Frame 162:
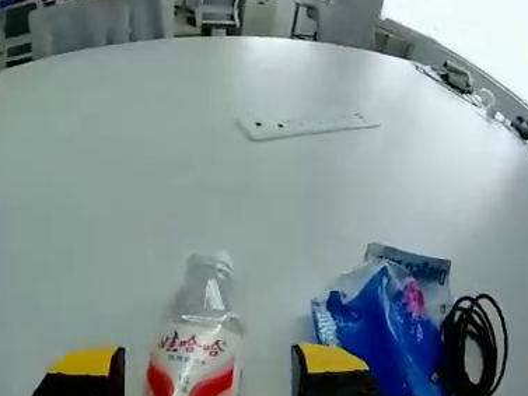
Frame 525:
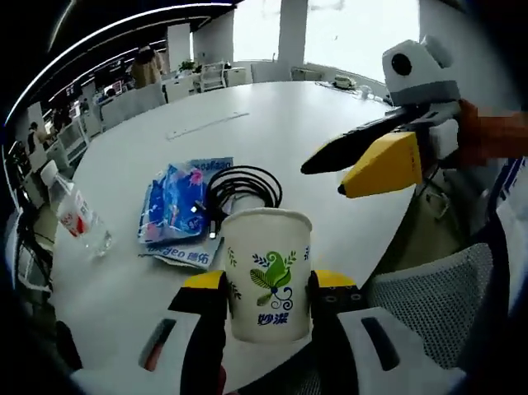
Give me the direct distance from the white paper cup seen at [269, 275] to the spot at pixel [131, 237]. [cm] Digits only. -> 26.0
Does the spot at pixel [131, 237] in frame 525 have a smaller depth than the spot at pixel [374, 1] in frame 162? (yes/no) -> yes
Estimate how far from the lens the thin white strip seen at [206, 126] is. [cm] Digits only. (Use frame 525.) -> 49.3
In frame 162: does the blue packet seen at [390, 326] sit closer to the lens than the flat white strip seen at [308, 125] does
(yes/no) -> yes
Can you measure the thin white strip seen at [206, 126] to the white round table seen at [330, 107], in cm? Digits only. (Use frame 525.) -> 54.7
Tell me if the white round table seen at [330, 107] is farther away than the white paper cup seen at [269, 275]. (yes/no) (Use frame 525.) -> yes
